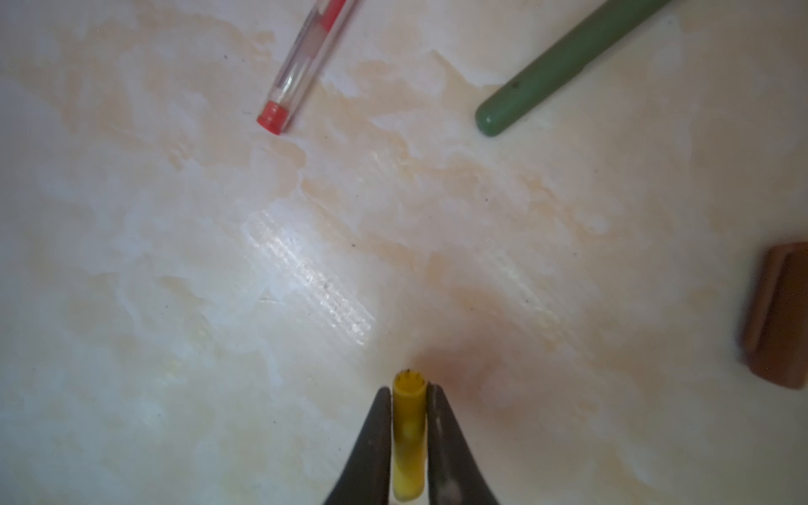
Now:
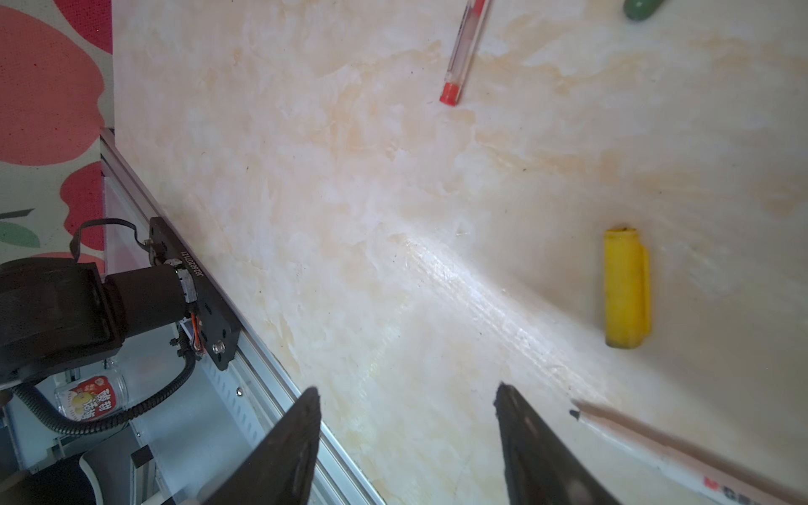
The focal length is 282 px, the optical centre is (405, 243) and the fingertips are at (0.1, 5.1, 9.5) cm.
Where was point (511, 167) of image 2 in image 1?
[338, 237]
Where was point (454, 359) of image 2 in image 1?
[236, 447]
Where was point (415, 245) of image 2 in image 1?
[200, 299]
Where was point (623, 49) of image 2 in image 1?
[468, 156]
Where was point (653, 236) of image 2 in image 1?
[459, 349]
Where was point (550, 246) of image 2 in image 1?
[367, 339]
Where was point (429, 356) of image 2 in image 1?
[202, 444]
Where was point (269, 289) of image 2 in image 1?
out of view
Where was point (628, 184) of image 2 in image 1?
[448, 293]
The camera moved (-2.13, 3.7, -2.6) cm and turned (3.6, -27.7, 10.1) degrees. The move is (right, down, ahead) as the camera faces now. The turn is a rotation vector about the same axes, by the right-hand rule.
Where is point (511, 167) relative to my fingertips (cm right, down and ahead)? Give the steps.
Match in image 1: (338, 237)
Lens distortion: small
Without the rotation = (338, 237) rotated by (-3.6, 27.7, -10.1) degrees = (478, 255)
Parallax in y = 255 − 167 = 88 px
Pixels from centre = 255 − 243 = 12 px
Depth = (focal length × move down − pixels from centre × move ahead) / parallax = (282 × 3.7 − 12 × (-2.6)) / 88 = (1043.4 − (-31.2)) / 88 = 1074.6 / 88 = 12.2 cm
Right of the camera ≈ 4.5 cm
Down from the camera ≈ -3.1 cm
From the fingertips = (right, down, depth) − fingertips = (4.5, -3.1, 12.2) − (0.1, 5.1, 9.5) = (4.4, -8.2, 2.7) cm
If I closed now, would that point be between the fingertips? no
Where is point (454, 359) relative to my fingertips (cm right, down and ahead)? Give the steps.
Match in image 1: (236, 447)
Lens distortion: small
Without the rotation = (236, 447) rotated by (-3.6, 27.7, -10.1) degrees = (420, 461)
Parallax in y = 461 − 359 = 102 px
Pixels from centre = 461 − 243 = 218 px
Depth = (focal length × move down − pixels from centre × move ahead) / parallax = (282 × 3.7 − 218 × (-2.6)) / 102 = (1043.4 − (-566.8)) / 102 = 1610.2 / 102 = 15.8 cm
Right of the camera ≈ 2.7 cm
Down from the camera ≈ 6.0 cm
From the fingertips = (right, down, depth) − fingertips = (2.7, 6.0, 15.8) − (0.1, 5.1, 9.5) = (2.6, 0.9, 6.3) cm
If I closed now, would that point be between the fingertips? no
